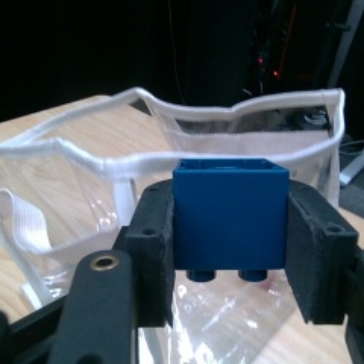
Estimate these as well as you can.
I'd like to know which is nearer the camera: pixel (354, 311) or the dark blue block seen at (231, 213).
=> That would be pixel (354, 311).
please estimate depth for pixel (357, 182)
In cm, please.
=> 165.5 centimetres, roughly.
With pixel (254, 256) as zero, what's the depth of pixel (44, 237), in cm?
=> 15.6 centimetres more distance.
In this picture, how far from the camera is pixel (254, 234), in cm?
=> Somewhere near 9.0 centimetres.
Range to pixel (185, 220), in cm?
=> It's 9.1 centimetres away.
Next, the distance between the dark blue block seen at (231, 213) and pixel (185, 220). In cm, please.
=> Roughly 1.3 centimetres in a straight line.
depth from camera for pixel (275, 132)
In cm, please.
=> Close to 30.0 centimetres.
